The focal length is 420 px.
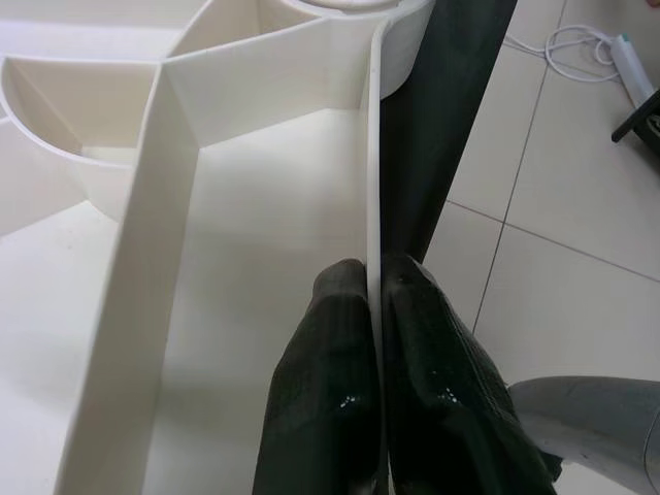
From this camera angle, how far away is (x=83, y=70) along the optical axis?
151 mm

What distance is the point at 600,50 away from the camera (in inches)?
42.20

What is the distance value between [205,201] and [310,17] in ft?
0.262

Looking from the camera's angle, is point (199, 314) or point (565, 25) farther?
point (565, 25)

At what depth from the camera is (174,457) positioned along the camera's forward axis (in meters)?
0.119

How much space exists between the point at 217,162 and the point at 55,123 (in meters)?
0.063

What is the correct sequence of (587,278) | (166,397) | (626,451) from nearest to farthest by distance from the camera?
(166,397) → (626,451) → (587,278)

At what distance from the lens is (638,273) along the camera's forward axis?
872mm

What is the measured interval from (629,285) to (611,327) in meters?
0.100

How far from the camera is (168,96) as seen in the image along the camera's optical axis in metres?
0.147

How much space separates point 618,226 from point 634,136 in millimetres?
241

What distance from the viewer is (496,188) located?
37.76 inches

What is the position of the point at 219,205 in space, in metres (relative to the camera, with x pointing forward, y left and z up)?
(0.157, 0.042, 0.015)

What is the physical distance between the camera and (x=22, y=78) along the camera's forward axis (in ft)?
0.499

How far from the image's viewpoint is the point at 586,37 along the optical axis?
108.6 cm

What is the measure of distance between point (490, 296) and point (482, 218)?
0.573 feet

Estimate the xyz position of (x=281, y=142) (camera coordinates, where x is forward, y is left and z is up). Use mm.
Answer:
(169, 21, 41)

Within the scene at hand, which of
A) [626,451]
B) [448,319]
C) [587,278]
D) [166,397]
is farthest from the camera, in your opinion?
[587,278]

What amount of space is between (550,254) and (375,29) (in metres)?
0.877

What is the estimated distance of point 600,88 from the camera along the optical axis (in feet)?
3.411

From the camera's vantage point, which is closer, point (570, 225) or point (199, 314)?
point (199, 314)

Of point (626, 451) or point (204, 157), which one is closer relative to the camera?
point (204, 157)

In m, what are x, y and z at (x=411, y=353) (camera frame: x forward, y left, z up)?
(0.063, -0.012, -0.016)
